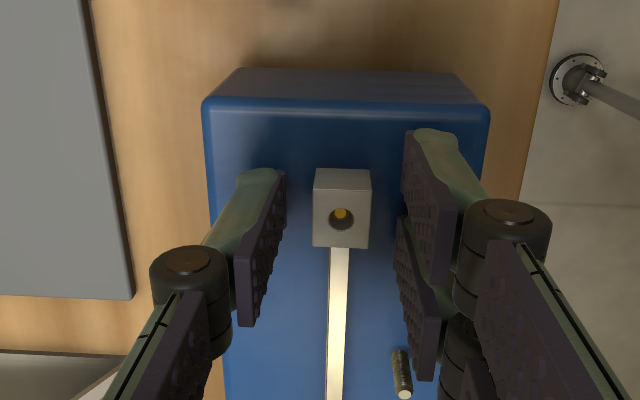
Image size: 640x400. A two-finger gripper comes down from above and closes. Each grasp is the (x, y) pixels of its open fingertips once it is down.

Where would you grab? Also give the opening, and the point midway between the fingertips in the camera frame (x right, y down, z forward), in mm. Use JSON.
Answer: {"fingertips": [[277, 198], [406, 203]], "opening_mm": 38, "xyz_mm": [6, 0, 148]}

